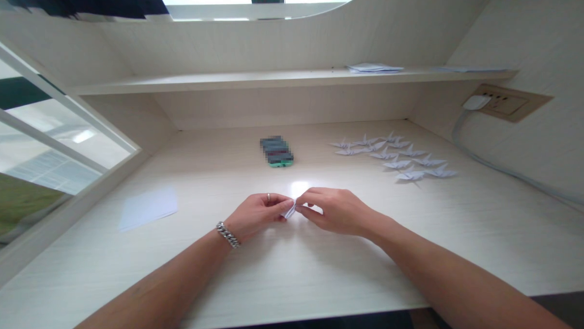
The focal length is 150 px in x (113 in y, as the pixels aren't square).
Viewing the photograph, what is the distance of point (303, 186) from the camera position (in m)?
0.35

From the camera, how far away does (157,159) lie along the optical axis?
1.480 feet

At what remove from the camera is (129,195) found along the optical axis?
34.0 cm

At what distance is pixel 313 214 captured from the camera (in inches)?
9.31

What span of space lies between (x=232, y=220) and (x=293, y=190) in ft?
0.49

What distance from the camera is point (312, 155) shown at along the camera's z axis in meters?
0.46

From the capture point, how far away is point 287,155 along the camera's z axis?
0.43 meters

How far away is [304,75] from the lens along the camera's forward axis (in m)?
0.38

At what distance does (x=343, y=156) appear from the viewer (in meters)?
0.45

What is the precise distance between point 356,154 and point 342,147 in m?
0.06

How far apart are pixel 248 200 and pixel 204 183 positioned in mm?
172

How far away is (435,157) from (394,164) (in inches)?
7.28

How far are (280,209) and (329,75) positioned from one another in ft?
1.40

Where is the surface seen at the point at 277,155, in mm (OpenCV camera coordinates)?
(-41, -32, 429)

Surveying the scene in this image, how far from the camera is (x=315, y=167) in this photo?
42.3 centimetres

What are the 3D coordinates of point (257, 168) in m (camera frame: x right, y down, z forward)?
(-0.095, 0.015, 0.425)

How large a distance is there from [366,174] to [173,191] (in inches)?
18.37

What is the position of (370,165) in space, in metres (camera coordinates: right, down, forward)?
(0.213, 0.005, 0.417)
